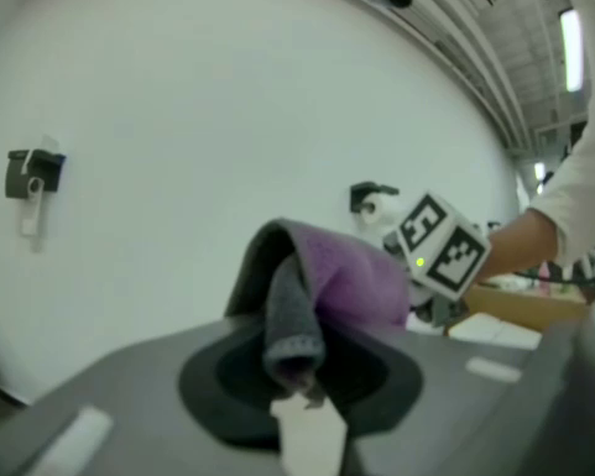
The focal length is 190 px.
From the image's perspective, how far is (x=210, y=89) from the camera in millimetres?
432

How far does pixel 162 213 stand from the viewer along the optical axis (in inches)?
16.52

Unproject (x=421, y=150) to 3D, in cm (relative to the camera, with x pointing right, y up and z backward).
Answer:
(66.6, 45.4, -82.1)

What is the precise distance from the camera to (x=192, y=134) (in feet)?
1.408

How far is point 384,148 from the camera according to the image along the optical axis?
0.706 m

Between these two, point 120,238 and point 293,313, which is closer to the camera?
point 293,313

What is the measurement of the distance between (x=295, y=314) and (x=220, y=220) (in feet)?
1.506

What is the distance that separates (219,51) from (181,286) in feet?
2.528

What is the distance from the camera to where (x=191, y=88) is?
40.8cm

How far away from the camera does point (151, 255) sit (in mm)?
414

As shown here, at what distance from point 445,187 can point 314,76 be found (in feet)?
3.165

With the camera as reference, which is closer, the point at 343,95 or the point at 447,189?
the point at 343,95

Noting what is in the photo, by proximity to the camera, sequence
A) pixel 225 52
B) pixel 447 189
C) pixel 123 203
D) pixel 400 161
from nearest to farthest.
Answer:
pixel 123 203 → pixel 225 52 → pixel 400 161 → pixel 447 189

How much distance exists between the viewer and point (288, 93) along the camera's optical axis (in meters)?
0.530

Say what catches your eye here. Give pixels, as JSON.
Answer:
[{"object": "cloth", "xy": [346, 278]}]

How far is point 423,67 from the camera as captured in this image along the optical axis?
2.950 feet

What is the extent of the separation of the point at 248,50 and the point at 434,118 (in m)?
1.172

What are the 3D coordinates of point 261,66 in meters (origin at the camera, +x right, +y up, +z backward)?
(-0.124, 0.598, -0.484)
